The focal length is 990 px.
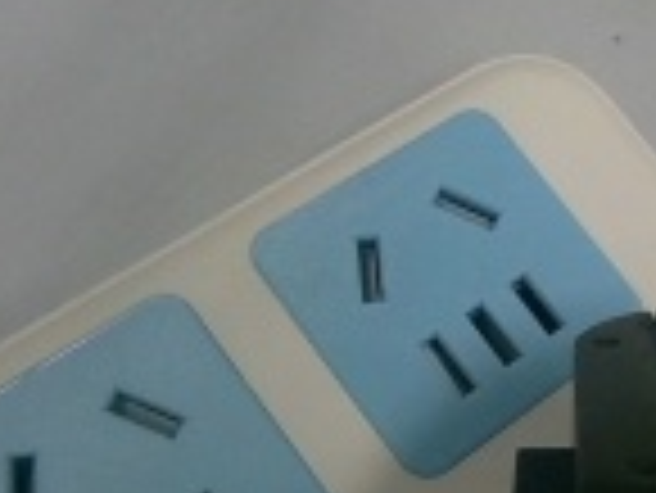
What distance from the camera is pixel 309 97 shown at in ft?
0.524

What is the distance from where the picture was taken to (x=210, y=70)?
0.162m

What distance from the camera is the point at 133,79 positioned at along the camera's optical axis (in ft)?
0.530

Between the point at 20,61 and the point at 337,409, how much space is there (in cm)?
8.4

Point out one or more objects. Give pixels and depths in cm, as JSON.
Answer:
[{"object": "power strip", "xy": [237, 278], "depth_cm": 11.5}]

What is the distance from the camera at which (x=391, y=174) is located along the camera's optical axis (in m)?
0.120

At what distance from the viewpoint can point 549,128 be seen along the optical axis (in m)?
0.123

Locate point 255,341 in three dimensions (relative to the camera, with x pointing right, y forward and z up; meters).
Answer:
(-0.007, 0.112, -0.011)

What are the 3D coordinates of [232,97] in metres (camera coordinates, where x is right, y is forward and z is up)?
(-0.013, 0.160, 0.022)

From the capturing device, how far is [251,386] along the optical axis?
11.0 centimetres

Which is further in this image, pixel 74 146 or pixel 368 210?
pixel 74 146

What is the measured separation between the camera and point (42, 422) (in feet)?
0.359

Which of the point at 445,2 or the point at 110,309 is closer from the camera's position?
the point at 110,309

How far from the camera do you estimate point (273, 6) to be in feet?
0.545

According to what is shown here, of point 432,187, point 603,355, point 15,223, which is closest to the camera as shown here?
point 603,355

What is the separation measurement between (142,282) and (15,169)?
4.9 centimetres

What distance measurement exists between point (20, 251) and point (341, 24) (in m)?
0.059
